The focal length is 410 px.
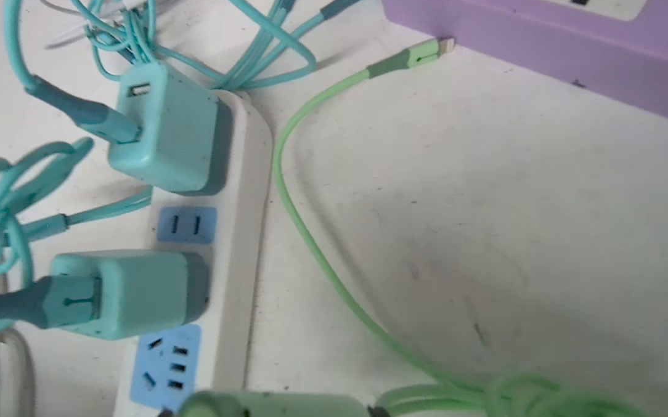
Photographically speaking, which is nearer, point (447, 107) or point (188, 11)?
point (447, 107)

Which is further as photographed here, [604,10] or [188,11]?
[188,11]

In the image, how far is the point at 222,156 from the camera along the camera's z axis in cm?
17.9

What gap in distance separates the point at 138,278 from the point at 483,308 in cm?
12.6

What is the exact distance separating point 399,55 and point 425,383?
5.23 inches

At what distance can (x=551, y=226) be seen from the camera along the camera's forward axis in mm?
165

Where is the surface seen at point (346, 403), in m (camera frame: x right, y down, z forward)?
(0.002, 0.036, 0.085)

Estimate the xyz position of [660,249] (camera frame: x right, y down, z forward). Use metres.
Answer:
(0.105, 0.012, 0.154)

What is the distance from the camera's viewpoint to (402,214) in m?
0.183

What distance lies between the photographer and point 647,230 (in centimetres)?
15.6

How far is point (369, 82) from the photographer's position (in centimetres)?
20.2

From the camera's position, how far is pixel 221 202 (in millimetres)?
180

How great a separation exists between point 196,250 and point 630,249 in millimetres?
161

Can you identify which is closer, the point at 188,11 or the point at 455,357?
the point at 455,357

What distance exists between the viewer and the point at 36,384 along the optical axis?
229 mm

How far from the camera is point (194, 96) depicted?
0.160 meters

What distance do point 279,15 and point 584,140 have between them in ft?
0.503

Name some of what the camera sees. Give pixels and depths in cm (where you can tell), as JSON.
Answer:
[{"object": "lime green cable", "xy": [278, 168]}, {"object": "power strip", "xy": [245, 277], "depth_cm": 18.5}, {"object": "lilac strip", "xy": [643, 52], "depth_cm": 14.0}, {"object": "teal chargers", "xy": [170, 129], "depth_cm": 14.9}]
